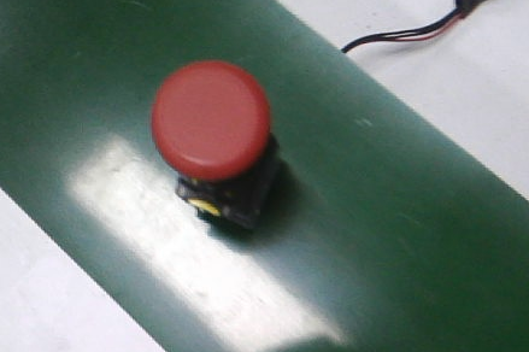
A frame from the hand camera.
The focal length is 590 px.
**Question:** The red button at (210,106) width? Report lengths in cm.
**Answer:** ~3.8 centimeters

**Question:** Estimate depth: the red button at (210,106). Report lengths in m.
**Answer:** ~0.190 meters

